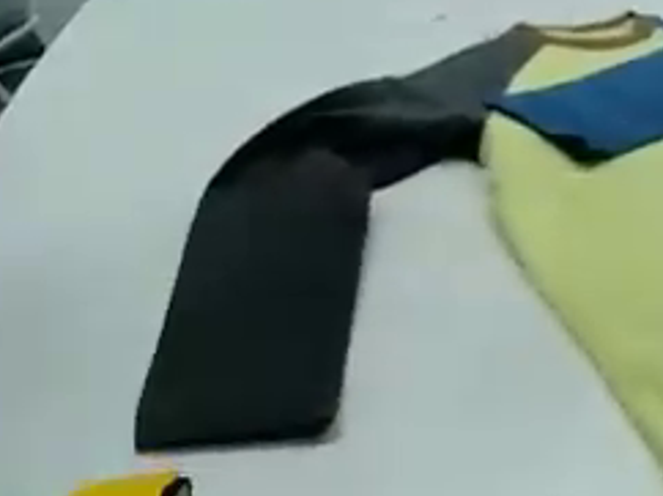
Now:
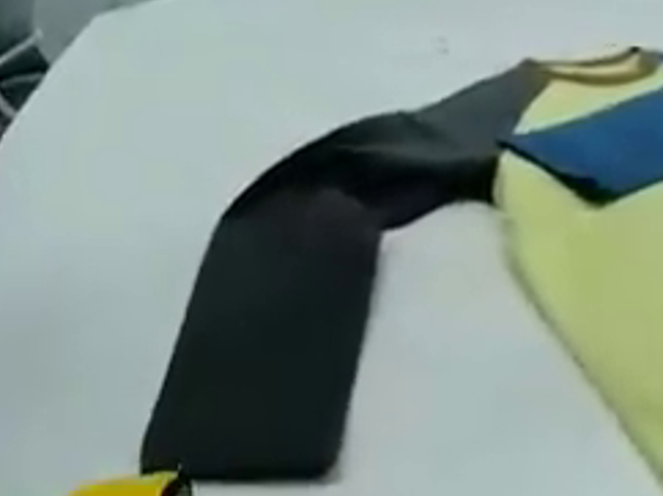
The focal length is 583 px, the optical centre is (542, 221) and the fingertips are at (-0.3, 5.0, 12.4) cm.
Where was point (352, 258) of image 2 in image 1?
[342, 218]
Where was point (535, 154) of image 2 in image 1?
[524, 115]
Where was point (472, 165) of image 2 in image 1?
[460, 125]
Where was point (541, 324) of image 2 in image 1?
[529, 286]
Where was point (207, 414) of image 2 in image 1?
[200, 382]
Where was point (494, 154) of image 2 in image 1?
[482, 116]
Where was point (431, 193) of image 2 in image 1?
[418, 153]
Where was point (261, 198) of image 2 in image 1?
[248, 163]
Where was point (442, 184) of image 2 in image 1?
[429, 145]
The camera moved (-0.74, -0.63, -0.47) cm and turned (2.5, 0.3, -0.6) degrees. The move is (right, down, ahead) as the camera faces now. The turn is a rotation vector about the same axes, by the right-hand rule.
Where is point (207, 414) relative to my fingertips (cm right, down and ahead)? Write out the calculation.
Match in image 1: (200, 382)
Lens distortion: too large to triangulate
Depth by eye ≈ 20.2 cm
Right of the camera ≈ -13.8 cm
Down from the camera ≈ 7.9 cm
From the fingertips = (right, down, depth) - fingertips = (-13.8, 7.9, 20.2) - (-0.3, 5.0, 12.4) = (-13.5, 2.9, 7.8) cm
Between the fingers? no
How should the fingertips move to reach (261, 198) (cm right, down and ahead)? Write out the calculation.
Match in image 1: (248, 163)
Lens distortion: too large to triangulate
Depth by eye ≈ 31.2 cm
Right of the camera ≈ -16.4 cm
Down from the camera ≈ -1.3 cm
From the fingertips = (right, down, depth) - fingertips = (-16.4, -1.3, 31.2) - (-0.3, 5.0, 12.4) = (-16.1, -6.3, 18.8) cm
Between the fingers? no
